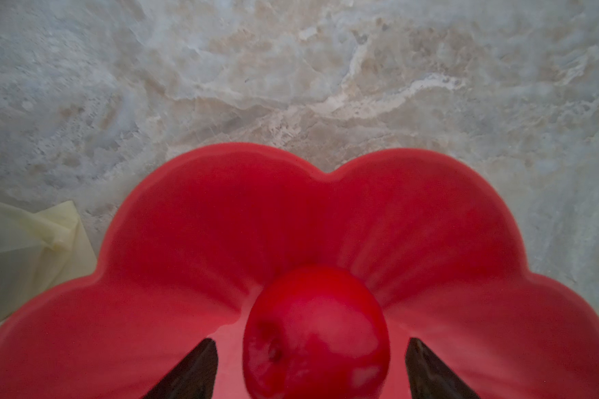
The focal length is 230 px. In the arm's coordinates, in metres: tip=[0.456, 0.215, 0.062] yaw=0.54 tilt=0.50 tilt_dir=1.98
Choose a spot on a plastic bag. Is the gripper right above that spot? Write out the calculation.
Plastic bag: at (40, 248)
Spot straight below the gripper: (304, 308)
Offset right in the picture ≈ -0.145 m
Offset up in the picture ≈ 0.033 m
Picture right, in the arm's axes = (cos(yaw), sin(yaw)) = (cos(0.54), sin(0.54)) = (0.858, 0.514)
Picture up, in the arm's axes = (-sin(yaw), cos(yaw)) = (-0.514, 0.858)
Move = offset right × picture right + offset up × picture up = -0.145 × (0.858, 0.514) + 0.033 × (-0.514, 0.858) = (-0.141, -0.046) m
Target = tip + move = (0.456, 0.215) + (-0.141, -0.046) = (0.315, 0.169) m
Distance to move = √((-0.141)² + (-0.046)²) = 0.148 m
Lined up (within 0.02 m)? 0.148 ≥ 0.02, so no
